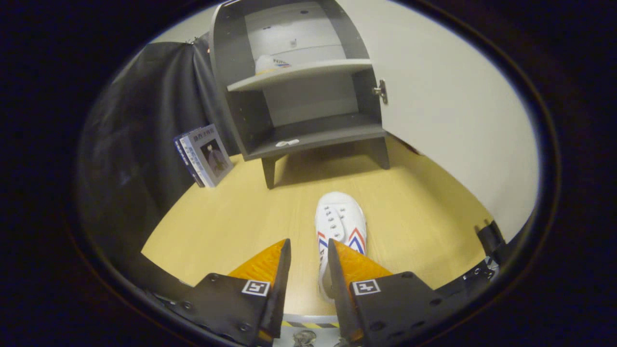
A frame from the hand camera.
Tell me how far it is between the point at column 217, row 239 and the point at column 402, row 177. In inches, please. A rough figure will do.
19 inches.
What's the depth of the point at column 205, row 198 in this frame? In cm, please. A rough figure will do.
46 centimetres.
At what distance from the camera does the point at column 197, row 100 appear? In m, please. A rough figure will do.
0.61 metres.
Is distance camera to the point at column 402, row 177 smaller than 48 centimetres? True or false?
True.
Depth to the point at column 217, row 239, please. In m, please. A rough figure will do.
0.29 metres.
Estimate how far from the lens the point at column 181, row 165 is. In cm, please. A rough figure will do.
59 centimetres.
